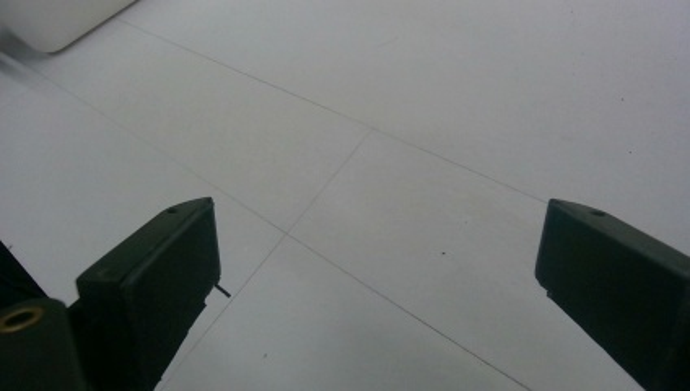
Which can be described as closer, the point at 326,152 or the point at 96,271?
the point at 96,271

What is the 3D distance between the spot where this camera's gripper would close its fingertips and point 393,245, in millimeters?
90

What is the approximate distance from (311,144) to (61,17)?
290 millimetres

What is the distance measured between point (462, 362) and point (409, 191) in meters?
0.10

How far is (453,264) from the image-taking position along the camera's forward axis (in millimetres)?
188

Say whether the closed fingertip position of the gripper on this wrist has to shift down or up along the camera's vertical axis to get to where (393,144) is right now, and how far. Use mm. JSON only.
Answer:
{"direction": "up", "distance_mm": 40}

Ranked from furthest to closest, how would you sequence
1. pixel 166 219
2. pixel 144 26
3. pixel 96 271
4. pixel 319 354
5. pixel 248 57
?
pixel 144 26 → pixel 248 57 → pixel 319 354 → pixel 166 219 → pixel 96 271

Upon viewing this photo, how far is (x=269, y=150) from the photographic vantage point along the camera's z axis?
9.70 inches

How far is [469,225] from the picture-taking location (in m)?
0.20

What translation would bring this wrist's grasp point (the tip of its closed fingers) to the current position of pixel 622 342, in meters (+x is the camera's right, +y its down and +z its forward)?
(0.046, 0.023, -0.043)

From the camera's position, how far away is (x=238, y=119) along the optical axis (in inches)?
10.48

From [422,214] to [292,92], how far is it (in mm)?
143

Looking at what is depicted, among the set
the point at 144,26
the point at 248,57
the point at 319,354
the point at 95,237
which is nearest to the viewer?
the point at 319,354

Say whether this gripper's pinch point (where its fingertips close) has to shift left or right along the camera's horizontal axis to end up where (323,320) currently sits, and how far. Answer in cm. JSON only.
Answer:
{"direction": "left", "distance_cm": 2.0}

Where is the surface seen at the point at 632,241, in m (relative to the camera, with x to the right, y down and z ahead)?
(0.056, 0.009, 0.069)

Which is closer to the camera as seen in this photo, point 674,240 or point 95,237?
point 674,240

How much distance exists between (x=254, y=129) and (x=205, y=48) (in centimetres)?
12.1

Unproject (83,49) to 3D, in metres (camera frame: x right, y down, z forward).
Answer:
(-0.257, -0.143, 0.346)

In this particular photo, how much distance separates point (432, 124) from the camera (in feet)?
0.78

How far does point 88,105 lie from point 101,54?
7.0 cm

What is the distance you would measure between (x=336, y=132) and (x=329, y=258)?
92 millimetres

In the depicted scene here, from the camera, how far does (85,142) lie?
27.7 centimetres

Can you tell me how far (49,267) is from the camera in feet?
0.73

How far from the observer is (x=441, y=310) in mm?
177

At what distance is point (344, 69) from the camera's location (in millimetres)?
279

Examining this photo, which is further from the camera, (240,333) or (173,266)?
(240,333)

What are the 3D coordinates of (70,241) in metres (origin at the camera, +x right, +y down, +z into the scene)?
(-0.179, 0.031, 0.230)
